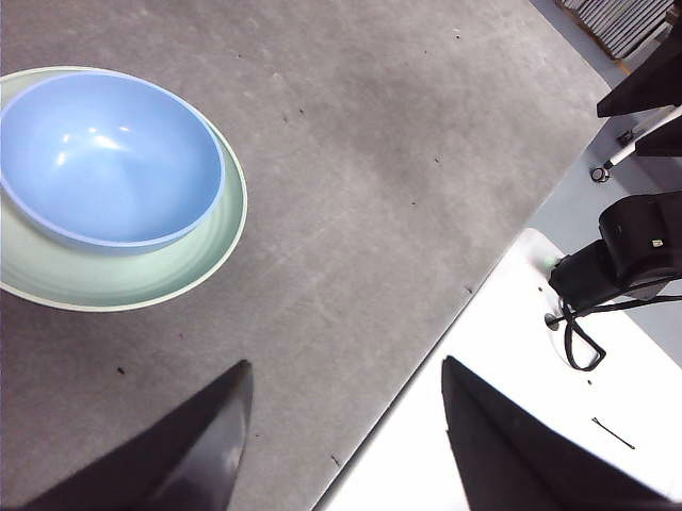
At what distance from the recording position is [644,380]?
541 millimetres

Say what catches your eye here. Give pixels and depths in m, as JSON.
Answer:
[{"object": "plate", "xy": [161, 273], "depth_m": 0.338}, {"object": "bowl", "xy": [106, 161], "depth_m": 0.355}]

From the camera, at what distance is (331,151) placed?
0.483 m

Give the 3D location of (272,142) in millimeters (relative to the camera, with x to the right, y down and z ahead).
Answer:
(-72, -107, 453)

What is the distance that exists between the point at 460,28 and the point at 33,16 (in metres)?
0.554

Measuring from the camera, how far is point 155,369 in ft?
1.050

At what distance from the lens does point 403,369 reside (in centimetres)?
40.6

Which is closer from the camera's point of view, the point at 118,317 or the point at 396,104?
the point at 118,317

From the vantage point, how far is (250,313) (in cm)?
36.8

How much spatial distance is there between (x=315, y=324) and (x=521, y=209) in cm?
32.5

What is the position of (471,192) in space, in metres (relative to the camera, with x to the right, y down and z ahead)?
(0.141, -0.074, 0.556)

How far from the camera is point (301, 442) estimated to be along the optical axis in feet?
1.119

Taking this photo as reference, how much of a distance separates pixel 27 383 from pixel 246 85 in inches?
12.43

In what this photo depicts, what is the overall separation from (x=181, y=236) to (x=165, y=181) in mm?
71

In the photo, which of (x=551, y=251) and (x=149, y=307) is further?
(x=551, y=251)

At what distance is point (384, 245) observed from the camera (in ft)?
1.507

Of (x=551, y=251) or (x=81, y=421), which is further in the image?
(x=551, y=251)

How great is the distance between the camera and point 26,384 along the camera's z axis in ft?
0.932
